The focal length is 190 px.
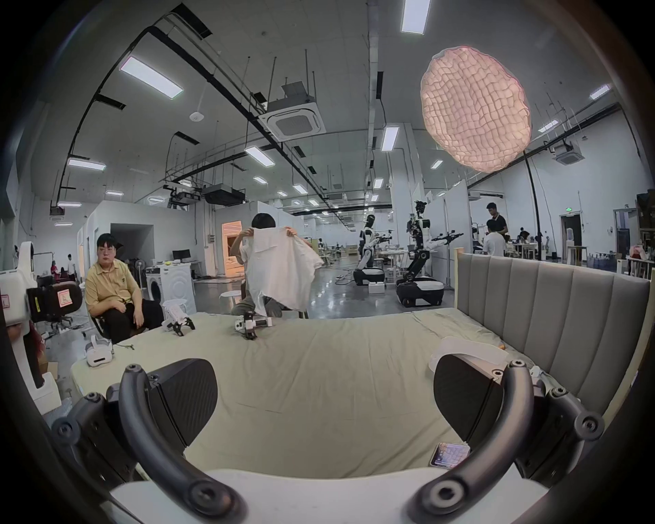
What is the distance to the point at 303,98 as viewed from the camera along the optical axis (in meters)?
2.503

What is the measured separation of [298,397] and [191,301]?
9.329 feet

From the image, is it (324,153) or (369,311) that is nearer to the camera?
(369,311)

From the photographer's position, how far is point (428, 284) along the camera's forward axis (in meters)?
2.527

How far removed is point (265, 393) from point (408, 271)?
262.6 centimetres

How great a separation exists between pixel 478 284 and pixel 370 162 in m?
7.207

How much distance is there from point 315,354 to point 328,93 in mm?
5963

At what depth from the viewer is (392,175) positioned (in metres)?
5.843

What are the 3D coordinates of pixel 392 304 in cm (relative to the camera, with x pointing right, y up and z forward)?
(99.1, -64.9, 283.4)

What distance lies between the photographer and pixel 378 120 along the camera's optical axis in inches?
202.60

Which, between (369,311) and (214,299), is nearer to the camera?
(369,311)

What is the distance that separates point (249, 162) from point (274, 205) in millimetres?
2131

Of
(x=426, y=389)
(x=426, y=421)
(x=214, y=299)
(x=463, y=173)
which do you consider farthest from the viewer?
(x=463, y=173)

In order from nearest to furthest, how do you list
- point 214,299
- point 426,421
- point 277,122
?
point 426,421
point 277,122
point 214,299

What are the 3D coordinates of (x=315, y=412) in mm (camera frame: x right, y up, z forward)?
(-34, -413, 429)

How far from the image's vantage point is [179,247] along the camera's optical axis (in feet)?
20.240

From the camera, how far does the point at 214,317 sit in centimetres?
125.5

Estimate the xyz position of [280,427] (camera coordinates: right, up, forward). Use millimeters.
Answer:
(-123, -425, 372)

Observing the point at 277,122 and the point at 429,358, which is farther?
the point at 277,122

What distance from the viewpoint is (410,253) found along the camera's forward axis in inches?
108.71

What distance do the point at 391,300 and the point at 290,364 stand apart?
2.628 meters

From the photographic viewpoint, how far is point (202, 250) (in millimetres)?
6790

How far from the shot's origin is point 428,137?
559.9cm
